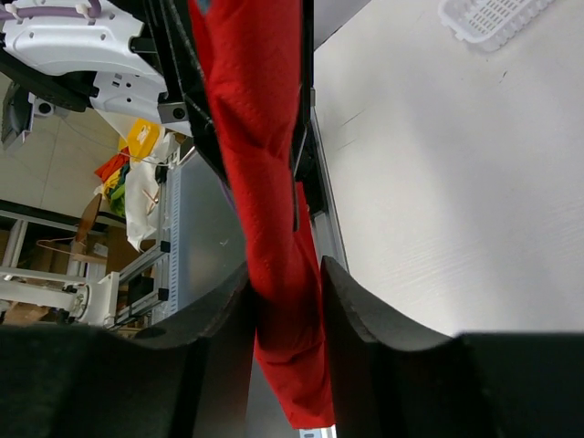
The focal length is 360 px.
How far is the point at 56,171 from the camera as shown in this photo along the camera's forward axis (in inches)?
98.23

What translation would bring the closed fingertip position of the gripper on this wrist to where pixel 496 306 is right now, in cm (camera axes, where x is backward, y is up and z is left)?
(-21.4, -6.7, -21.1)

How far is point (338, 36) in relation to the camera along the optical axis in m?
0.660

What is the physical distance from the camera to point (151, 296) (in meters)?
0.853

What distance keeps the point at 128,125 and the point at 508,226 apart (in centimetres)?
253.0

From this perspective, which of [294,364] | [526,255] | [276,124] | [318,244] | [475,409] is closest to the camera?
[475,409]

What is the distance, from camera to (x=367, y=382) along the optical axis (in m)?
0.068

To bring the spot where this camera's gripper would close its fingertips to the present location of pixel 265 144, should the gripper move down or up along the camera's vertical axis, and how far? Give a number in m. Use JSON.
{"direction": "up", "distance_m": 0.036}

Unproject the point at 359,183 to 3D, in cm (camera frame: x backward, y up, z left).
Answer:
(-53.1, 5.9, -10.0)

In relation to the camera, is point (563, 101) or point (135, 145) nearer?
point (563, 101)

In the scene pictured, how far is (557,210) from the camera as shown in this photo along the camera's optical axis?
1.143ft

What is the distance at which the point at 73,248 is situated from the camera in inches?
96.82

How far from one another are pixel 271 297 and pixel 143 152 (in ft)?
7.454

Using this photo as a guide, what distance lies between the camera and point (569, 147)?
13.97 inches

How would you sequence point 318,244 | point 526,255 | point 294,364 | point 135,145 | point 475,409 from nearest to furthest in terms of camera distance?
point 475,409, point 294,364, point 526,255, point 318,244, point 135,145

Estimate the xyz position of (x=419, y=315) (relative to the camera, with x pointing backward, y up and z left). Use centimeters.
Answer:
(-41.8, -10.8, -14.9)

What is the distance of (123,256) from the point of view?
2276 mm

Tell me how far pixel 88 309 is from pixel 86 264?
5.783ft

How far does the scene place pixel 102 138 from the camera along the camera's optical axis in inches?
110.58

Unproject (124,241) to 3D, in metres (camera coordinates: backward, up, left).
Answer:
(-2.333, -0.116, 1.111)

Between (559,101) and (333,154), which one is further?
(333,154)

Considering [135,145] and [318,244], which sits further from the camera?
[135,145]

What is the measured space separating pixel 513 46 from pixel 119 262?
2.386m

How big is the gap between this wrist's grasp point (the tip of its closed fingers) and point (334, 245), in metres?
0.391

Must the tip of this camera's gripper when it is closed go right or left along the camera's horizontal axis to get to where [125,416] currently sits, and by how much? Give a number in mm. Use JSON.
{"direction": "left", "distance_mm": 19}

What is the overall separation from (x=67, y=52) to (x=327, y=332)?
0.359 meters

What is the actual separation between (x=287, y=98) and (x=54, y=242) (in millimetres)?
2960
